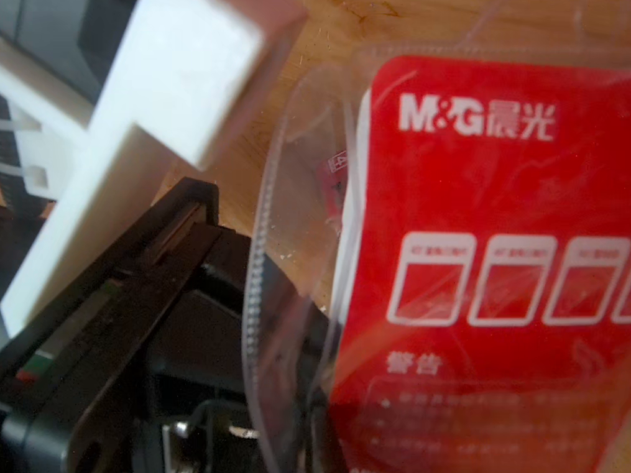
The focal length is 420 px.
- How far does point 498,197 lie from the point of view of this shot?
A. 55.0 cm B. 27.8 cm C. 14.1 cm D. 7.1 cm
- D
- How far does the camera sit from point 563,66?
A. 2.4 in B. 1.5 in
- A
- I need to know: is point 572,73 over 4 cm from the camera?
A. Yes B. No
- A
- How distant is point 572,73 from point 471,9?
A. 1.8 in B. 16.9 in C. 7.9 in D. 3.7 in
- B
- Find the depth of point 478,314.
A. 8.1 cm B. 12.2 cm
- A
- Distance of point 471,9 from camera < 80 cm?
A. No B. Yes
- B
